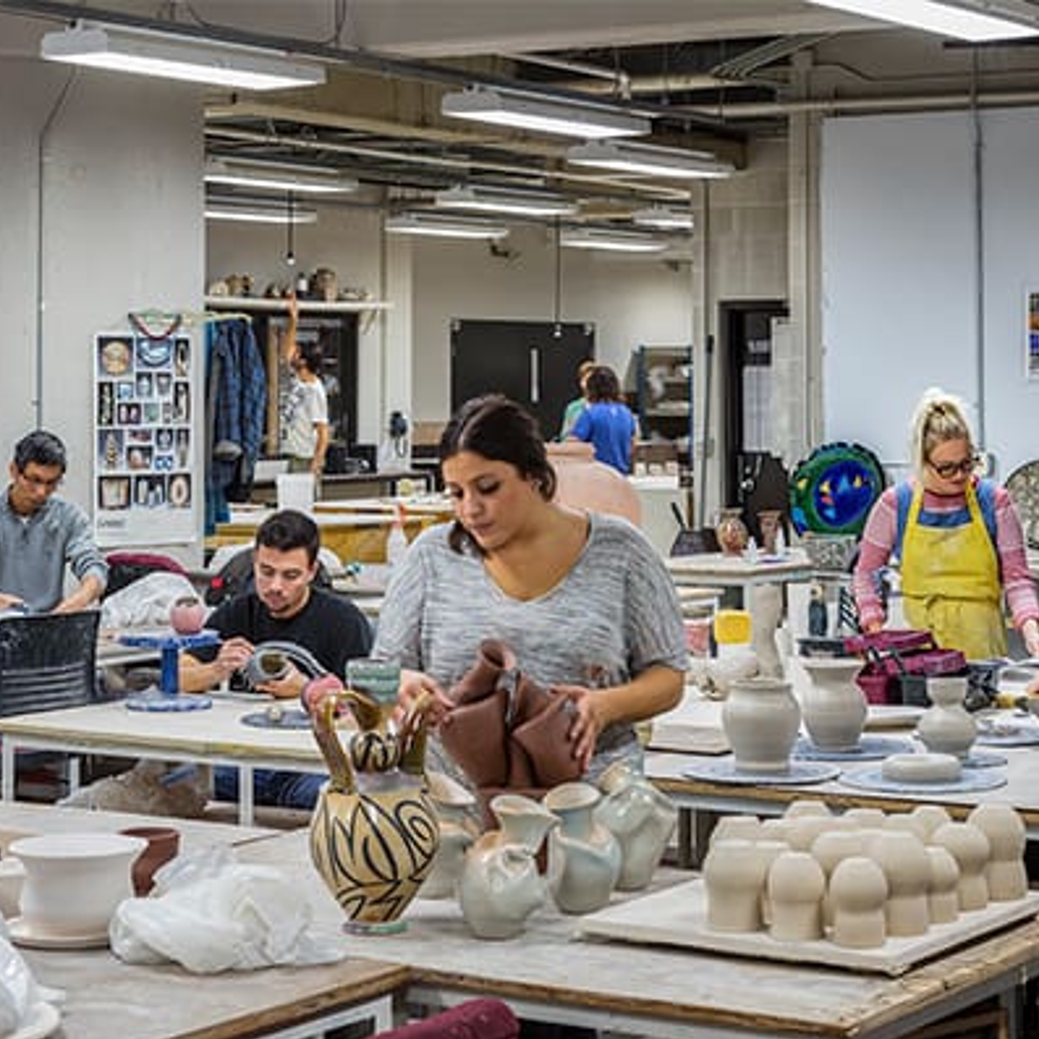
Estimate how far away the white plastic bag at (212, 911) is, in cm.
338.9
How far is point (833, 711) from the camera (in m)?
5.293
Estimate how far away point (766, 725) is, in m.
4.969
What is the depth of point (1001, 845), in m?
3.697
